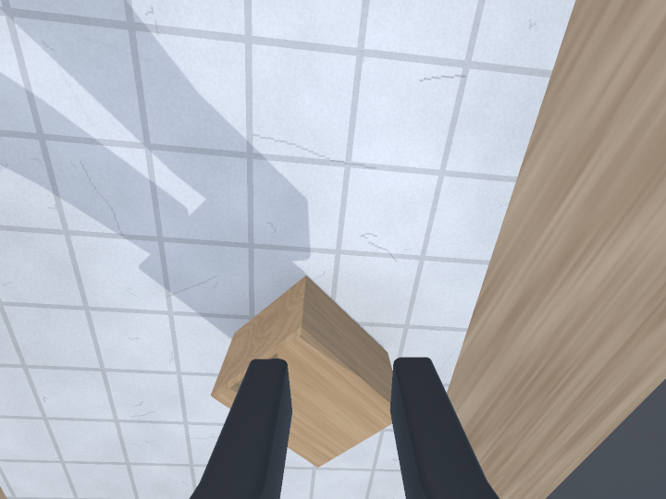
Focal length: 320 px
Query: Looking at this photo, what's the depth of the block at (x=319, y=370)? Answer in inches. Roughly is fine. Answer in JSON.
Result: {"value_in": 3}
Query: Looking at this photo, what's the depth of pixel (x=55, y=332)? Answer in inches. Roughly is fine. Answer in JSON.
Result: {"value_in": 5}
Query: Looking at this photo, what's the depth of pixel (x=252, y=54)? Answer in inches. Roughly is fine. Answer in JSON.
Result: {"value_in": 3}
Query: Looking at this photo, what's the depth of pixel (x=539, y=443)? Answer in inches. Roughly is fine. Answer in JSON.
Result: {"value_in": 6}
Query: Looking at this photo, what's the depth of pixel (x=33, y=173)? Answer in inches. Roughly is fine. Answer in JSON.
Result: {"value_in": 4}
